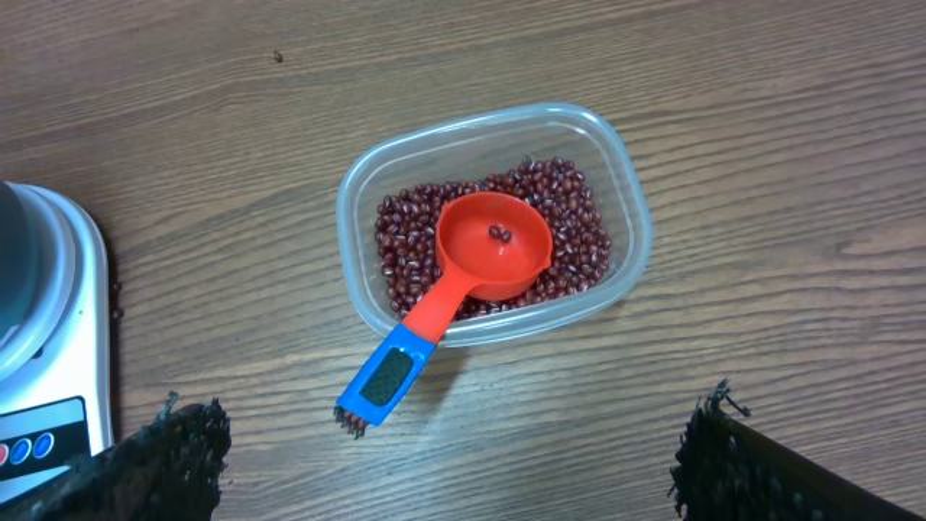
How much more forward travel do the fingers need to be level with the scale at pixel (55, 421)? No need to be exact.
15 centimetres in the pointing direction.

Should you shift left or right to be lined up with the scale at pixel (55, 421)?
Hmm, left.

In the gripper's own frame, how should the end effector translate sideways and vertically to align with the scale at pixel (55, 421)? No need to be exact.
You'd move 25 centimetres to the left and 14 centimetres down.

